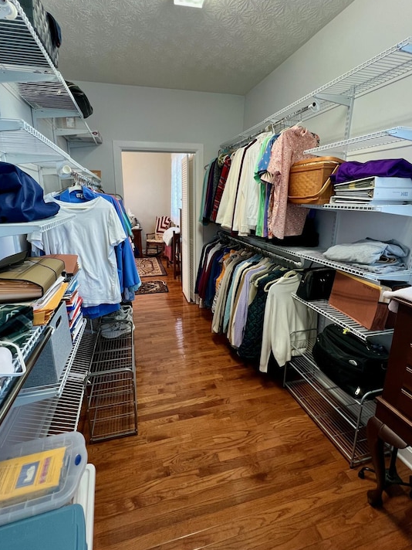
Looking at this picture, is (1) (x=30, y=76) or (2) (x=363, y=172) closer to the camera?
(1) (x=30, y=76)

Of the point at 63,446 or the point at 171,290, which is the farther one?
the point at 171,290

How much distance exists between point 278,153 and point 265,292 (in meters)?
1.01

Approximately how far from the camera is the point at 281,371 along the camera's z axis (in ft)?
7.55

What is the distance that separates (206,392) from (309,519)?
945 mm

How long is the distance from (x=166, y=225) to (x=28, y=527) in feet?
19.8

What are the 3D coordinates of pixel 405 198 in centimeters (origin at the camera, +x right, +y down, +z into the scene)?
(99, -39, 131)

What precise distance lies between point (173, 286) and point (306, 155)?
3.11m

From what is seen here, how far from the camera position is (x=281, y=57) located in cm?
216

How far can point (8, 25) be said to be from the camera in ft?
2.65

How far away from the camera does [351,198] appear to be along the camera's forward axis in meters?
1.39

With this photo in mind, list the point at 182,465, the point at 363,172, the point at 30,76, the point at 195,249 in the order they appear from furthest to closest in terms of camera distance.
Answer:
the point at 195,249
the point at 182,465
the point at 363,172
the point at 30,76

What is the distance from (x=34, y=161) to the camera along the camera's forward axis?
1156mm

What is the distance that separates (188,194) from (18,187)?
9.17ft

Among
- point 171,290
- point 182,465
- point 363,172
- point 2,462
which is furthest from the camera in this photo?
point 171,290

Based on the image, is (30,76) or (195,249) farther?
(195,249)

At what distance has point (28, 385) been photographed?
0.93 meters

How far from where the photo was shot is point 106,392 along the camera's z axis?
2.10 m

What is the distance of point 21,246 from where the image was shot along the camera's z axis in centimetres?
142

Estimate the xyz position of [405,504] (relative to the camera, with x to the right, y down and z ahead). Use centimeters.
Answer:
(99, 114, 143)

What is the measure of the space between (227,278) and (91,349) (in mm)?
1316

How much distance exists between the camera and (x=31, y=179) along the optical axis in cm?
88

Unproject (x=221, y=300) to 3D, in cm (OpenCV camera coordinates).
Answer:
(14, 23, 259)
